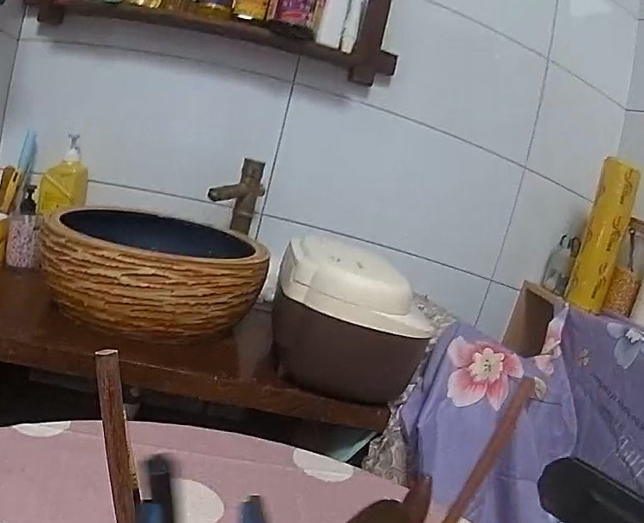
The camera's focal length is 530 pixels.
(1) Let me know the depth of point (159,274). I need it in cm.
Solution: 69.4
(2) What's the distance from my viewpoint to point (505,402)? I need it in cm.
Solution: 79.0
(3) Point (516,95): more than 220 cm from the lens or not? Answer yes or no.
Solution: no
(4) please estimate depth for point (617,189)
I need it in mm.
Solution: 1078
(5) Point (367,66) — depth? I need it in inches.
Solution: 42.4
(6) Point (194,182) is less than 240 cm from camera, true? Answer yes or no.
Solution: yes
